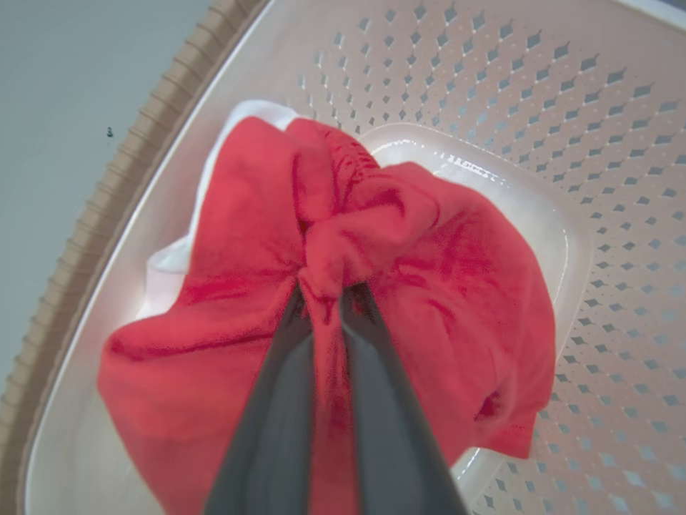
Can you measure the spot at pixel (116, 277) to the spot at pixel (3, 468) (mm)? A rough figure will do. Leave out the unit. 73
What's the z-distance of the spot at pixel (31, 418) from the camera (mm)? A rough figure will do. Leave out the unit. 120
Tell me the distance from the camera to the spot at pixel (357, 120). Report lengths in mm. A rough figure will do. Leave out the unit. 218
Kindly provide the distance between the spot at pixel (357, 120) and the spot at pixel (31, 418). Report lengths in mm. A rough figure will do. Leave out the unit. 211
Which one is closer to the lens, the spot at pixel (627, 460) or the spot at pixel (163, 94), in this image? spot at pixel (163, 94)
